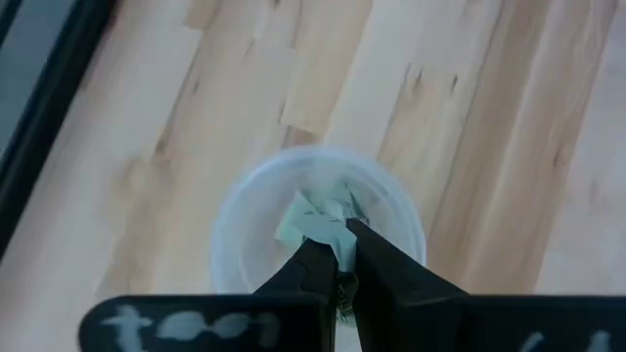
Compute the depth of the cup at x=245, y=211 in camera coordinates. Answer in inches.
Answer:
~6.4 in
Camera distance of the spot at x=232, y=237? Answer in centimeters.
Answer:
~16.2 cm
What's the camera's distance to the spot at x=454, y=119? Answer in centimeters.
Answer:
~23.6 cm
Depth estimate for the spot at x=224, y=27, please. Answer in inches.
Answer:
~10.6 in
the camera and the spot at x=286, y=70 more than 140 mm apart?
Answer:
yes
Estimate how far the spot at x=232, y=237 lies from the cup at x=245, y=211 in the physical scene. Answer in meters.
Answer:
~0.014 m
